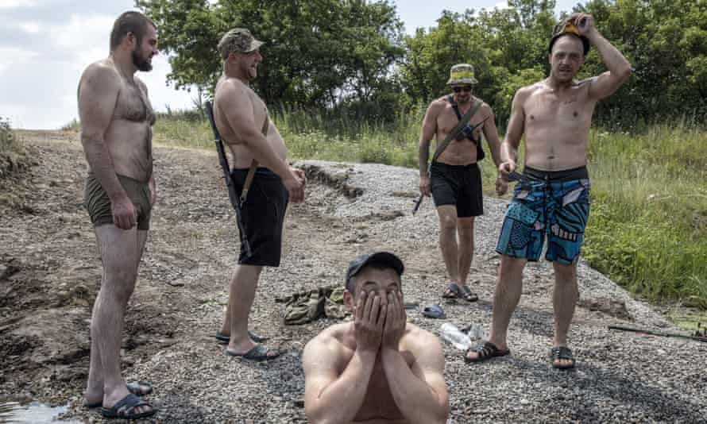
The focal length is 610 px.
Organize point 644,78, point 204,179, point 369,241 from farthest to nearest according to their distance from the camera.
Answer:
point 644,78 > point 204,179 > point 369,241

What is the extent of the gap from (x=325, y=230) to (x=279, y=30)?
15.9 m

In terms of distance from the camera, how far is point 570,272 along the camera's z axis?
4.09m

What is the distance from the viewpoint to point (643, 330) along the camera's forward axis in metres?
4.99

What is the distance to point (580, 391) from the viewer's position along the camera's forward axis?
3717mm

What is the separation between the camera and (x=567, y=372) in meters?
4.02

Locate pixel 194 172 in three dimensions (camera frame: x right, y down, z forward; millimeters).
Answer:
(-3271, -807, 12508)

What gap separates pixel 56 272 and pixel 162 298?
1.25 meters

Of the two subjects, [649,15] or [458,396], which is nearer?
[458,396]

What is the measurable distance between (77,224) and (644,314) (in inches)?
281

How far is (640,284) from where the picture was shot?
7.82m

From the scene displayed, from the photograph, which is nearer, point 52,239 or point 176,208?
point 52,239

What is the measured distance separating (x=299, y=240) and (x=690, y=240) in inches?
227

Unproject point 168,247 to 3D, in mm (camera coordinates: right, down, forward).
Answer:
(-2414, 460, 7926)

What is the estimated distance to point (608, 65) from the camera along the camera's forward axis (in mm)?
3869

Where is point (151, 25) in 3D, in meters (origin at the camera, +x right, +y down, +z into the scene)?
(-1.14, -1.05, 3.43)

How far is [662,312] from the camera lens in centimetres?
702

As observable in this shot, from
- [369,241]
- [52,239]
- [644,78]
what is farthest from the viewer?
[644,78]

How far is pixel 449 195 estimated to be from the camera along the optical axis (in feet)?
18.6

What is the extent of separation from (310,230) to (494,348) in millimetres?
5808

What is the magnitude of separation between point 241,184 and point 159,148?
11.1 m

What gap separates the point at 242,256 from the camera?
4047 millimetres

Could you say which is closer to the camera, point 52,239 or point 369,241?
point 52,239
